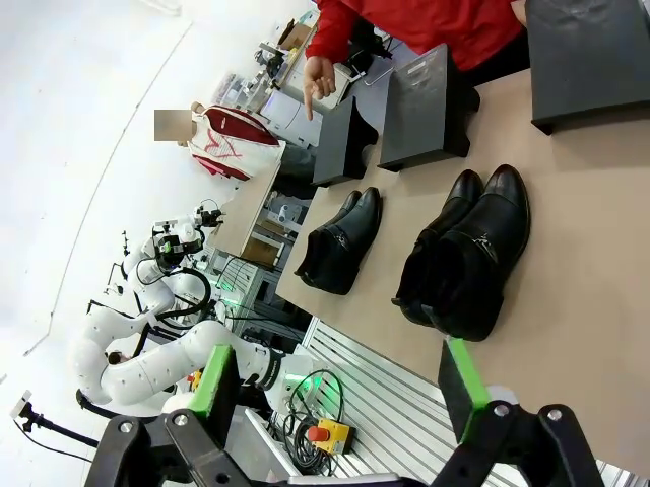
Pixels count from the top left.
depth of the spot at pixel [414, 422] (centimeters)	67.3
closest to lens, the spot at pixel [135, 48] or the spot at pixel [234, 469]	spot at pixel [234, 469]
proximity winner the spot at pixel [203, 413] vs the spot at pixel [268, 314]	spot at pixel [203, 413]
the spot at pixel [377, 291] distance to camera (centimeters)	73.8
the spot at pixel [40, 342] depth estimate (centimeters)	349.4
